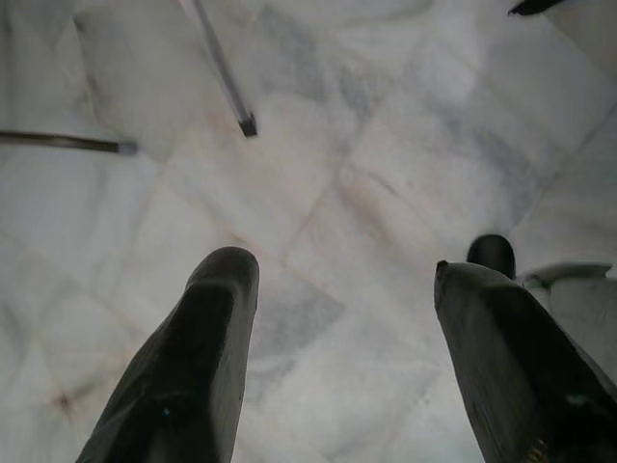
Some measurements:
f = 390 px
The actual distance between pixel (274, 102) and pixel (150, 61) is close to 11 inches.
Ranking pixel (62, 414) and pixel (413, 117) by depth, the farther comes out as pixel (62, 414).
The z-distance from the camera to pixel (274, 102) is 26 inches.
When pixel (306, 144) and pixel (57, 328) are compared by camera distance, the farther is pixel (57, 328).
Looking at pixel (150, 61) and pixel (424, 401), what sits nearer the lens is pixel (424, 401).
